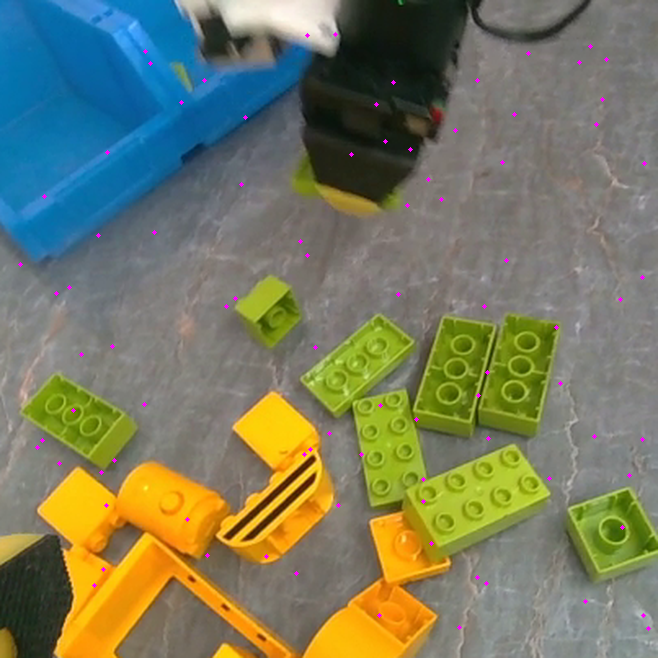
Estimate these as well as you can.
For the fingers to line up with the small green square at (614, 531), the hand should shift 11.1cm to the right.
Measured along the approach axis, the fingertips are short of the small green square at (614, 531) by 16.0cm.
